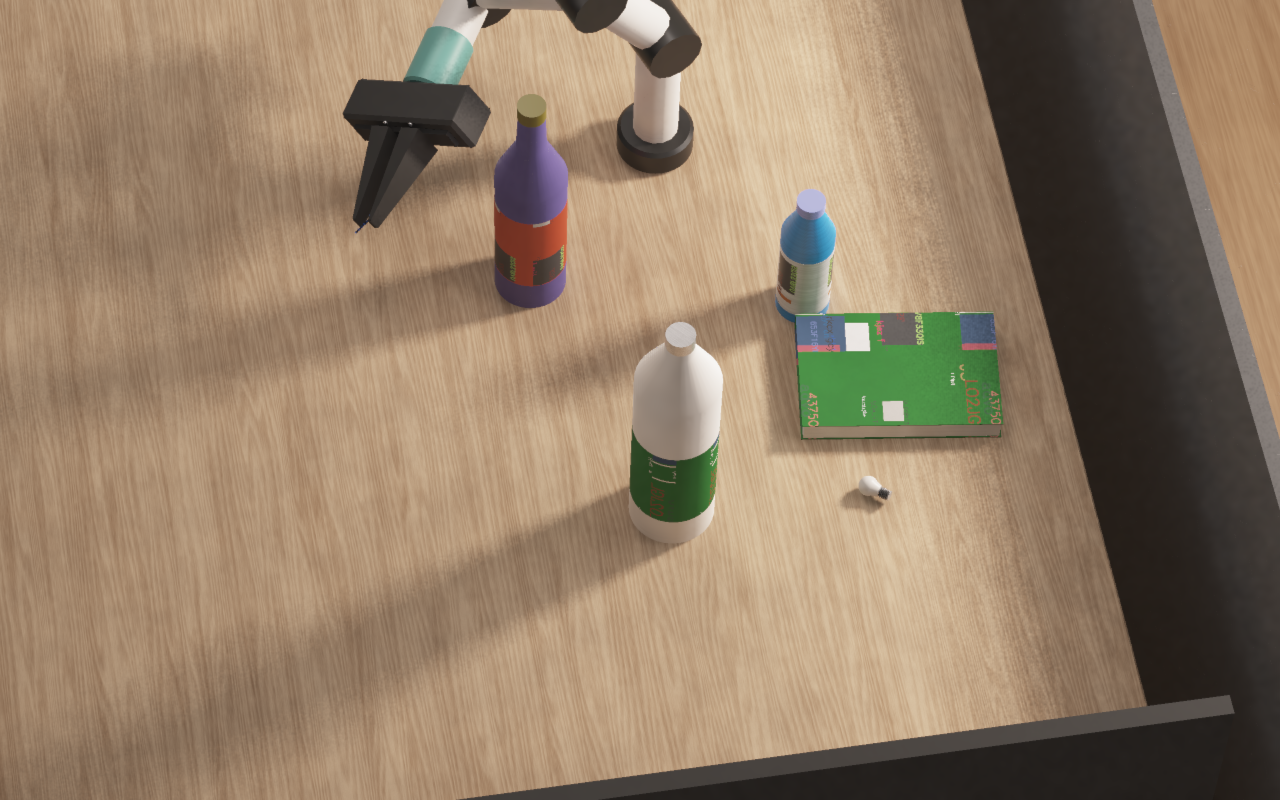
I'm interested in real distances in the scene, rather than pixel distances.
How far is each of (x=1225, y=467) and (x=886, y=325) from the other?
1.290ft

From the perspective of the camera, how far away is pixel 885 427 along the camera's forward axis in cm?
489.0

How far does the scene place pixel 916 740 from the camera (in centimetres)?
438.1

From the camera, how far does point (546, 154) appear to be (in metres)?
4.810

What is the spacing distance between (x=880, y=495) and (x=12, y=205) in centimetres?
98.7

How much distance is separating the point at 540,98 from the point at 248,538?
0.539 m

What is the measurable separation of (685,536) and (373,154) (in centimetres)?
53.0

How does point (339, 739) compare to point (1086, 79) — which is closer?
point (339, 739)

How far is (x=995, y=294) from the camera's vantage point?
501.1 cm

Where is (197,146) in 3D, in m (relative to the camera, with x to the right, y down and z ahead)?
(-0.478, -0.274, 5.095)

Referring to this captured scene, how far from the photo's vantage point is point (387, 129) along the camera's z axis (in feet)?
16.259

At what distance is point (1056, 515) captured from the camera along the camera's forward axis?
4.857m

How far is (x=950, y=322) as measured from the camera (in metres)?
4.959

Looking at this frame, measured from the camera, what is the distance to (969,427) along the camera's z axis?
16.058 feet

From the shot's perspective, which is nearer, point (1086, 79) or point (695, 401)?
point (695, 401)

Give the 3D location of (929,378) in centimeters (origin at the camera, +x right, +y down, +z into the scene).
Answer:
(30.2, -2.2, 491.8)

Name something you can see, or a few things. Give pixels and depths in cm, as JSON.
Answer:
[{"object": "book", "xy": [898, 375], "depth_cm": 491.9}, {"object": "bulb", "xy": [873, 488], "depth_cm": 485.0}]
